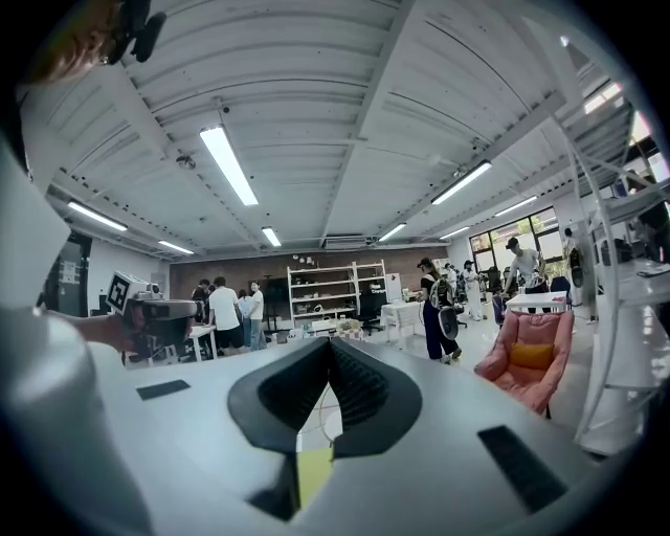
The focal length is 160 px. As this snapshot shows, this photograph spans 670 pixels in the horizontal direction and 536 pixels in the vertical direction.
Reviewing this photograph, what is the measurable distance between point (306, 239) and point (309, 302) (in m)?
1.920

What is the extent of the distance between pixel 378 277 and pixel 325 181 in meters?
3.446

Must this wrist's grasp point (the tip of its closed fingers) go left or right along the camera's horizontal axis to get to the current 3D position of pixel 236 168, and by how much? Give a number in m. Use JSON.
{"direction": "left", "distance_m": 0.911}

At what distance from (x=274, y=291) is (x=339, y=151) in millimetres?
4264

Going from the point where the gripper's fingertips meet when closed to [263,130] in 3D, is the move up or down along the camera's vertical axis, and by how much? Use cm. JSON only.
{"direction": "up", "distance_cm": 145.5}

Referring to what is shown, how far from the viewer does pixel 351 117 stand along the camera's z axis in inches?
50.92

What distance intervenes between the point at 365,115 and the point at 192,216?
357.0cm

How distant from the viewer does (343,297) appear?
495.8cm

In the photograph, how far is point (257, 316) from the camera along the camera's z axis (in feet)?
10.629

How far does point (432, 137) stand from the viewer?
146.7 cm

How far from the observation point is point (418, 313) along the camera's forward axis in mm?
2792

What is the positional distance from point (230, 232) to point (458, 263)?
6949mm

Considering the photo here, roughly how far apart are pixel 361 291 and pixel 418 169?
3737mm

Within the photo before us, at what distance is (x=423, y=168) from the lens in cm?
206.3

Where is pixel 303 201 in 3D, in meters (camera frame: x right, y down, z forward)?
(-0.503, -1.154, 2.895)

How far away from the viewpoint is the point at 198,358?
70.19 inches

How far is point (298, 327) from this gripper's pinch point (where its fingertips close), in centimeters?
511.1

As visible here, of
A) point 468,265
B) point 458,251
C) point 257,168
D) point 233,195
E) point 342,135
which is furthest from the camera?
point 458,251

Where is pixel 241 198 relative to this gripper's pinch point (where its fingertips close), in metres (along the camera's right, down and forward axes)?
(-1.126, -0.872, 1.704)

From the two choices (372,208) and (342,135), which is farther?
(372,208)

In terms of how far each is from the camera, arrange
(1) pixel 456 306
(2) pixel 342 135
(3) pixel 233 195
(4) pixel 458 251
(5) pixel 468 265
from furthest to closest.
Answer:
(4) pixel 458 251 → (5) pixel 468 265 → (1) pixel 456 306 → (3) pixel 233 195 → (2) pixel 342 135

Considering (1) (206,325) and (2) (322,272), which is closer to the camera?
(1) (206,325)

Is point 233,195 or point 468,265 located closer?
point 233,195

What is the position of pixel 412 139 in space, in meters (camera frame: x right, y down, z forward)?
(1.038, -1.519, 1.544)

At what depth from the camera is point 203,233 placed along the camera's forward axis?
3545mm

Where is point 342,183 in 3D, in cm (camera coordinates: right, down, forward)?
(19.5, -113.8, 216.2)

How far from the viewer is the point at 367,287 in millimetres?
4930
